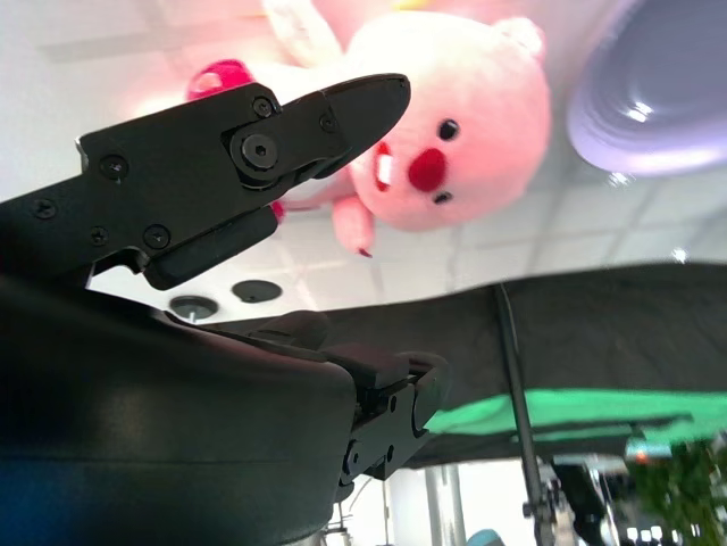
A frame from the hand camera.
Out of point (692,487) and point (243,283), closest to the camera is point (243,283).
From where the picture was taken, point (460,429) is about 862 millimeters away.
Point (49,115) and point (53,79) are 33 millimeters apart.
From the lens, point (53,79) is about 261 millimeters away.
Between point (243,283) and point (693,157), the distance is 437 millimeters.
